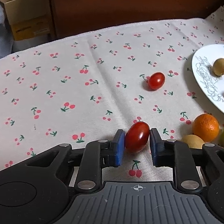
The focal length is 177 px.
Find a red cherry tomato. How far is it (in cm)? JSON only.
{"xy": [137, 137], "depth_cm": 15.3}
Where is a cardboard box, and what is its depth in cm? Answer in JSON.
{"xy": [25, 14], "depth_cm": 38.0}
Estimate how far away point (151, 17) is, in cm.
39.3
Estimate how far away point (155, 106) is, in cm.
21.3
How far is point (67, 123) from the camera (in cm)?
18.5
